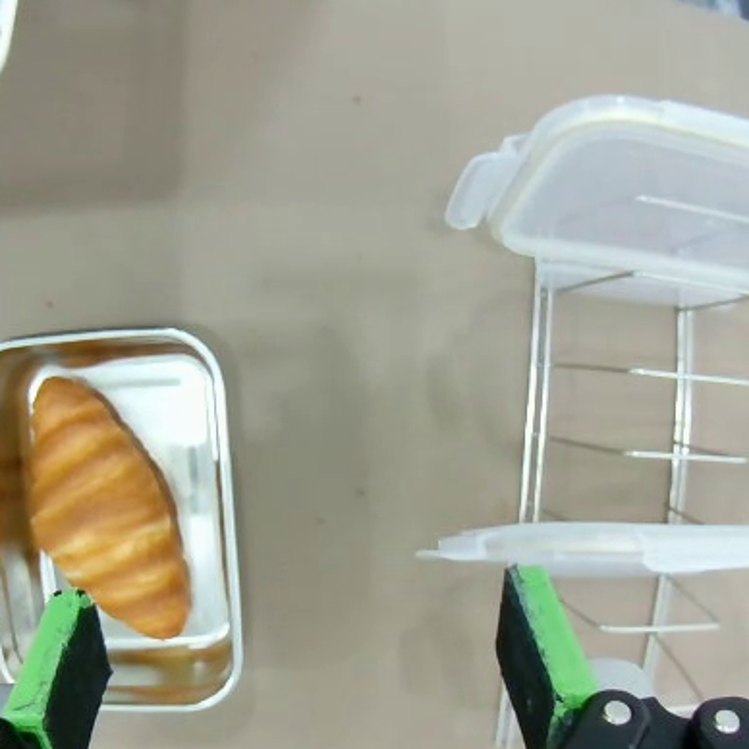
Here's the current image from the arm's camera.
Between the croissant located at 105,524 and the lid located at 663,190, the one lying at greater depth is the croissant.
